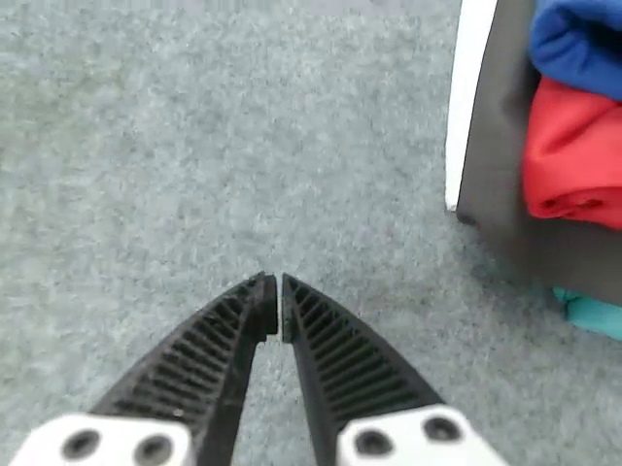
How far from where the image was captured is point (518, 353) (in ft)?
0.613

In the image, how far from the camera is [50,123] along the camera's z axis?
176 millimetres

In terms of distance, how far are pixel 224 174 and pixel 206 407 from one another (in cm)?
11.4

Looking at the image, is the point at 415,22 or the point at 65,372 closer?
the point at 65,372

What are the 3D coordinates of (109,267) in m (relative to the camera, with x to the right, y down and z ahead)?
(-0.075, 0.015, 0.169)

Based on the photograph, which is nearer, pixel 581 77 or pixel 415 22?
pixel 581 77

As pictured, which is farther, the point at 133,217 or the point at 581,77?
the point at 133,217

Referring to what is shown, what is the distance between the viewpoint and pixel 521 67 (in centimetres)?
16.4

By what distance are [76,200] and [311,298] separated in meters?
0.107

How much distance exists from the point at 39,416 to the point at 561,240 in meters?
0.191

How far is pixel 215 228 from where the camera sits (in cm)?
17.8

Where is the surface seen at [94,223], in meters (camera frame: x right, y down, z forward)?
(-0.081, -0.001, 0.171)

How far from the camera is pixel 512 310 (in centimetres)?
19.0

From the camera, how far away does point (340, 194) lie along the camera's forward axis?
0.618 ft

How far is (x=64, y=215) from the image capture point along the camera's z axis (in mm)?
170

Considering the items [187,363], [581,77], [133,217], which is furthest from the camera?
[133,217]

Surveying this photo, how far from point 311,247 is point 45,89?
125mm

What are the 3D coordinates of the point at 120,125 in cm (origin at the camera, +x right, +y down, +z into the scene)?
(-7.5, -4.1, 18.0)

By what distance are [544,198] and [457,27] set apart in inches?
4.76

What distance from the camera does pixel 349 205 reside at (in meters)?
0.188

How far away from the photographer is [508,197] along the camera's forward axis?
154mm

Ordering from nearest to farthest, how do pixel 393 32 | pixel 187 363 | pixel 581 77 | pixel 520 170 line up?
pixel 187 363
pixel 581 77
pixel 520 170
pixel 393 32

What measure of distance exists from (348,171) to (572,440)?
0.480 ft
